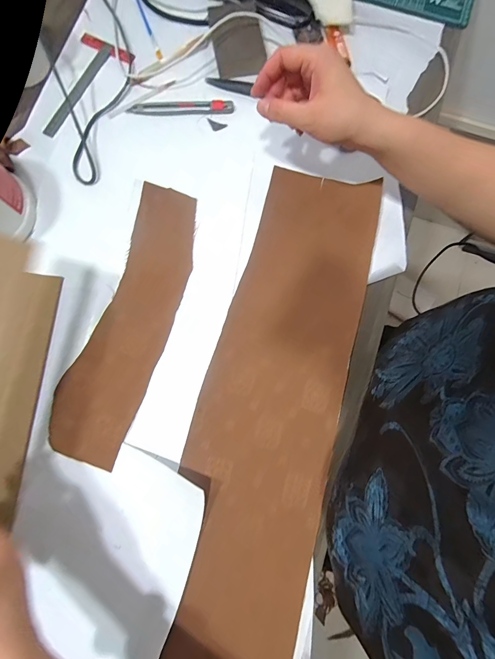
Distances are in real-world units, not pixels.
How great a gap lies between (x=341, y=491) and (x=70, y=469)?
0.990ft

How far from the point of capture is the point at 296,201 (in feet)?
1.376

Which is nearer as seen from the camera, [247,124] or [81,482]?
[81,482]

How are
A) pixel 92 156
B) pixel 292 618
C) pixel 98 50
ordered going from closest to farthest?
pixel 292 618 → pixel 92 156 → pixel 98 50

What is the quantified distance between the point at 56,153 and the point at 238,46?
0.305 meters

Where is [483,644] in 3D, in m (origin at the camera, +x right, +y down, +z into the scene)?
(0.107, 0.143, 0.142)

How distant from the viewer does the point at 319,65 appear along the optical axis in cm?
29.7

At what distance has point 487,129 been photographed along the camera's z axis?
0.861m

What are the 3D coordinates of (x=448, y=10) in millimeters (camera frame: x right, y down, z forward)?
(322, -512, 499)

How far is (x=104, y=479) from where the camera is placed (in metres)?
0.361

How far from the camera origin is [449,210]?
0.365m

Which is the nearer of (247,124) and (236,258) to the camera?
(236,258)

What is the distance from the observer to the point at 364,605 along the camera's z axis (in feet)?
0.683

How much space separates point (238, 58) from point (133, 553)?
2.189 ft

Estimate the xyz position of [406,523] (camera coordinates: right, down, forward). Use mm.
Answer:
(100, 122, 195)

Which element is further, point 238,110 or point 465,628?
point 238,110

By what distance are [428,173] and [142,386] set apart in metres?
0.408

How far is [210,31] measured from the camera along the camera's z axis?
1.530 ft

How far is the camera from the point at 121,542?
0.349 m

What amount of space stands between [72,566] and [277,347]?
13.29 inches

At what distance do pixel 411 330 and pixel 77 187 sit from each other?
1.469 feet

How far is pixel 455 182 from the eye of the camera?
0.333 meters

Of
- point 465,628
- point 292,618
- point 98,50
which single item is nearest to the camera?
point 465,628
